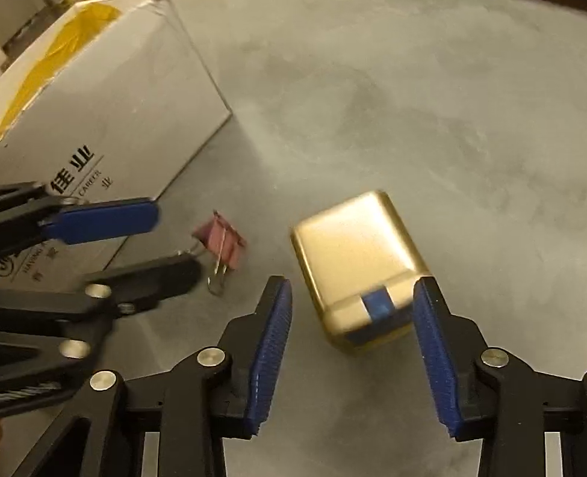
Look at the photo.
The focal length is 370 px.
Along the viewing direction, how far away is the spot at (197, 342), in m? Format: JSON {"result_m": 0.203}
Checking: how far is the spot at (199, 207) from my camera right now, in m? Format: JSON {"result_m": 0.250}
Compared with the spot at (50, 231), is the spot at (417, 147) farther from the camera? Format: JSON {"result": true}
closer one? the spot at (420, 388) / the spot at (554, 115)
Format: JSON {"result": "spot at (420, 388)"}
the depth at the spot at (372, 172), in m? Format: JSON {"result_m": 0.217}
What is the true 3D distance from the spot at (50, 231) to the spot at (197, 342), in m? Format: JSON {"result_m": 0.100}
